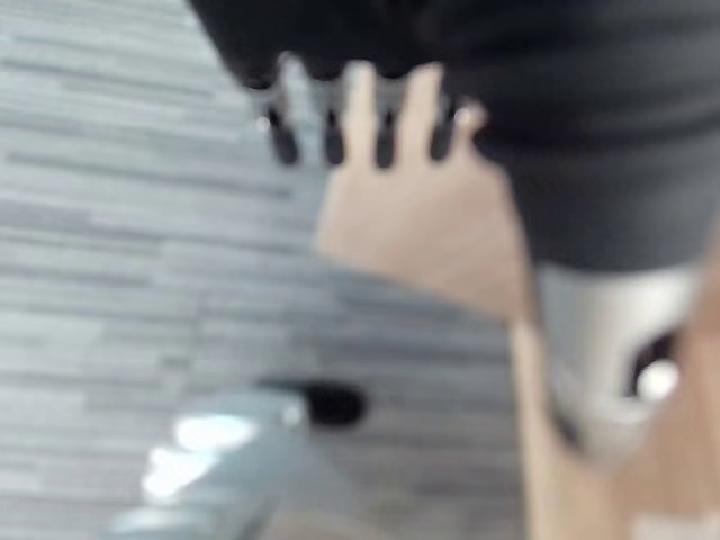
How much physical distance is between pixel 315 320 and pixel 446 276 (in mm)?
211

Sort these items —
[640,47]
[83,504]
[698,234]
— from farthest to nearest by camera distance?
[83,504] > [698,234] > [640,47]

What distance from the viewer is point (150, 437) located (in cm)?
49.8

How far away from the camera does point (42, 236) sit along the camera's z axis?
0.522 metres

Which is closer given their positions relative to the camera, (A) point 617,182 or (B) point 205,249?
(A) point 617,182

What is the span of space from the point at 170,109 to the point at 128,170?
0.141 m

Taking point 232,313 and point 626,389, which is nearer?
point 626,389

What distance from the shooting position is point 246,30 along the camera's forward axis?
78 mm

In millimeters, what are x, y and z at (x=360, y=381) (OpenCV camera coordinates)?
(-12, 144, 555)

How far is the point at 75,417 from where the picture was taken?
1.617 feet

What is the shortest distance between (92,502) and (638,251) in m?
0.660

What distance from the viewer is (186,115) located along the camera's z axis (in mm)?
628

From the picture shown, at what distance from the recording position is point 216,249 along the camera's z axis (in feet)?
1.822

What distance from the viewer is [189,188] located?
22.76 inches

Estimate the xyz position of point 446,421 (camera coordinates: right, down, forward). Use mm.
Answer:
(128, 215, 580)

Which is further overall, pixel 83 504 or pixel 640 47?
pixel 83 504

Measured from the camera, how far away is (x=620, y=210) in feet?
0.247

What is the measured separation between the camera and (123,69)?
645mm

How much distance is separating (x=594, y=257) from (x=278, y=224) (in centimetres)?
54.5

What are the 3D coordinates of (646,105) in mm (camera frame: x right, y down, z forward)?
(47, -32, 60)

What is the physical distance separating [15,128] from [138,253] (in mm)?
322

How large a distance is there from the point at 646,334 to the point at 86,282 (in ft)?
2.067

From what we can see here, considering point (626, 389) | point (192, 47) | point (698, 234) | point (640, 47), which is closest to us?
point (640, 47)
